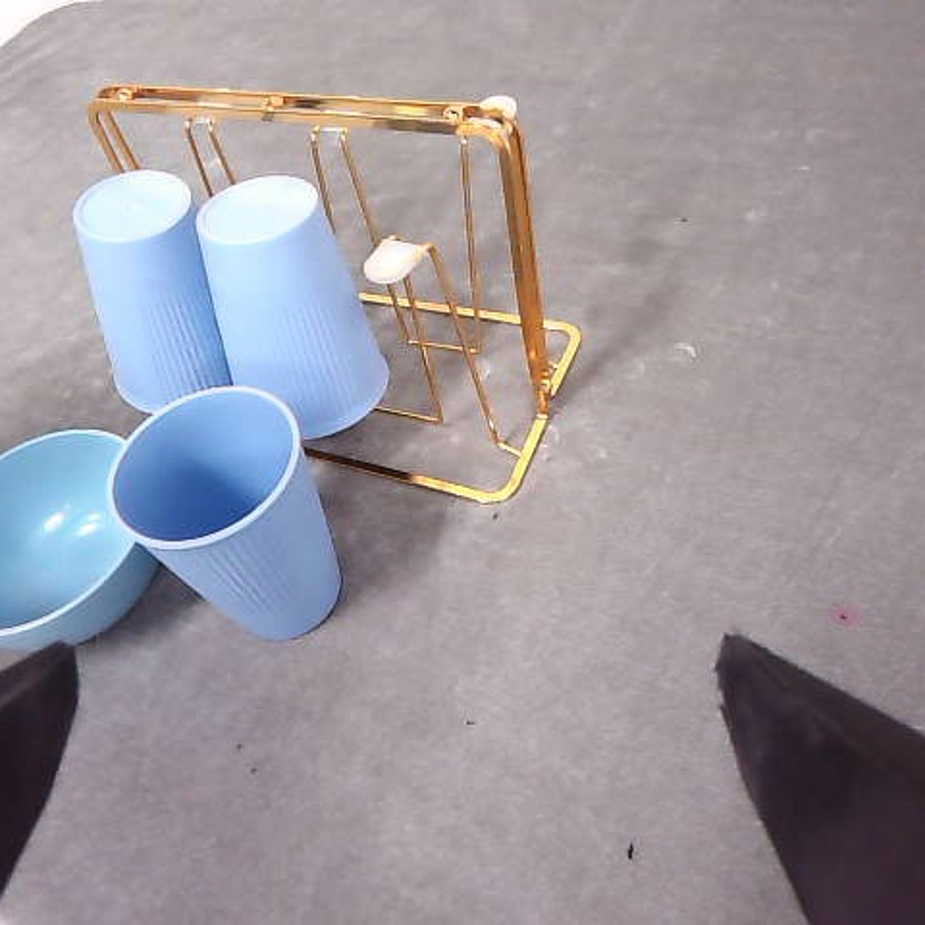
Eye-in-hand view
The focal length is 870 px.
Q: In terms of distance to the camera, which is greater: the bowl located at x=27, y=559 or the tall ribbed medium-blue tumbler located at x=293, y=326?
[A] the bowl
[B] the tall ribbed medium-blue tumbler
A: A
